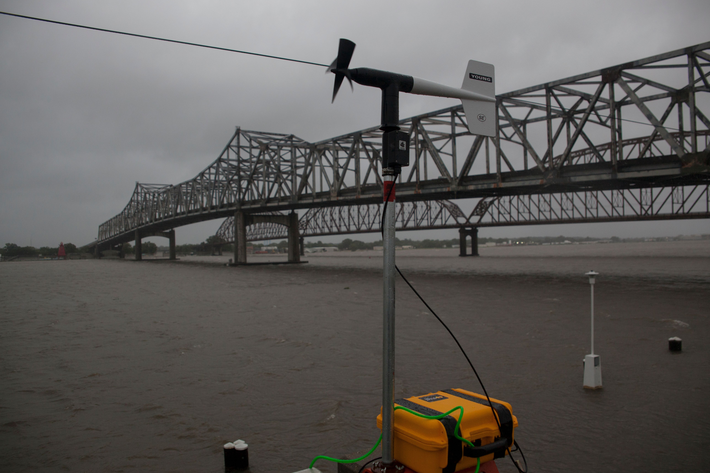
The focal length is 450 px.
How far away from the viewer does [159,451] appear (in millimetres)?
5372

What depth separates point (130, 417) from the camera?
6.45m

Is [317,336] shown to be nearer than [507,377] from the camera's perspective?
No

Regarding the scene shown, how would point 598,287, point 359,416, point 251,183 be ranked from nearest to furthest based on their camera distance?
point 359,416 < point 598,287 < point 251,183

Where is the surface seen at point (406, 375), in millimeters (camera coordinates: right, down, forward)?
(946, 2551, 8303)

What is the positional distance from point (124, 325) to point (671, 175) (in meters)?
23.5

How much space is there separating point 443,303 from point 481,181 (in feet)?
44.4

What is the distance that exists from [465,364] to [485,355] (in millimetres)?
838

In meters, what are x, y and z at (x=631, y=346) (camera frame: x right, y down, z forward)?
(6.15, 2.45, 10.06)

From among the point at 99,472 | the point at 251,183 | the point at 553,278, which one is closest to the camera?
the point at 99,472

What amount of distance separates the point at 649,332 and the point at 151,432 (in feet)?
37.9

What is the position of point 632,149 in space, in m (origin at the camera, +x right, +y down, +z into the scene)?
(21.17, -6.64, 34.68)

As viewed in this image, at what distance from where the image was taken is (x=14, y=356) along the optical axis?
1030 cm

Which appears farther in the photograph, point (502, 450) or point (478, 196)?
point (478, 196)

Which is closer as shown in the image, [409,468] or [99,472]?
[409,468]

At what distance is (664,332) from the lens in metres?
11.4

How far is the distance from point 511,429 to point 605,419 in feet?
10.8

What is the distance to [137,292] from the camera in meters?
26.0

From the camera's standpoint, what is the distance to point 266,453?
528 cm

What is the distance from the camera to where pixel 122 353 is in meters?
10.5

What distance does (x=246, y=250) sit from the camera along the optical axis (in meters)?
61.7

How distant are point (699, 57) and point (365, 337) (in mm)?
19318

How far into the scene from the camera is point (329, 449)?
538 centimetres
